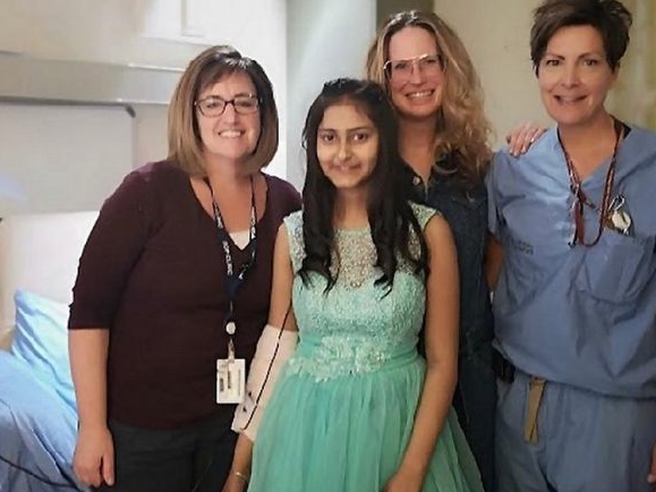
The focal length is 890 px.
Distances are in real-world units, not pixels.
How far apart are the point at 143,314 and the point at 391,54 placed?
0.72 meters

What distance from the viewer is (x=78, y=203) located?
312cm

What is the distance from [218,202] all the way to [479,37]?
217 centimetres

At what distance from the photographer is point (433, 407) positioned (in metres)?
1.56

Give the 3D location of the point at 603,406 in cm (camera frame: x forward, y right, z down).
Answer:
(158, 49, 29)

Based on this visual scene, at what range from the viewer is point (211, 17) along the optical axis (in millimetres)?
3561

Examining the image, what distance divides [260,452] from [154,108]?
6.59 ft

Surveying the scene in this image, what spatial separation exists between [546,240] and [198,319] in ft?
2.20

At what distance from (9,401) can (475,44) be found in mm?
2324

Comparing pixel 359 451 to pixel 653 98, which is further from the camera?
pixel 653 98

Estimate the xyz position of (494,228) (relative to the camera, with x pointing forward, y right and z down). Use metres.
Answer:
(1.75, 0.33, -0.03)

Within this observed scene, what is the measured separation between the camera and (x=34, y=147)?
2985 mm

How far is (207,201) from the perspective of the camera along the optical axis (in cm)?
175

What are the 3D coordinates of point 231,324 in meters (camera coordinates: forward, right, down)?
(1.73, -0.19, 0.15)

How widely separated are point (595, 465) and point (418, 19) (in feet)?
3.05

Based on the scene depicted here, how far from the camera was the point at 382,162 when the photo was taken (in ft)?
5.28

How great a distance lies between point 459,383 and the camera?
1782mm

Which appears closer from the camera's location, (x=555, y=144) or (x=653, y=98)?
(x=555, y=144)

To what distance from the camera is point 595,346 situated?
1578 mm

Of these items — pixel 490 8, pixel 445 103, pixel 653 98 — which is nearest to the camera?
pixel 445 103

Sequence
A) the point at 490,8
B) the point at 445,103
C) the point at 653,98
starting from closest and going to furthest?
1. the point at 445,103
2. the point at 653,98
3. the point at 490,8

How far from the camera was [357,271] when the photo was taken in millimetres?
1607

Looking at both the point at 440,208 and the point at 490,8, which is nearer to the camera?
the point at 440,208
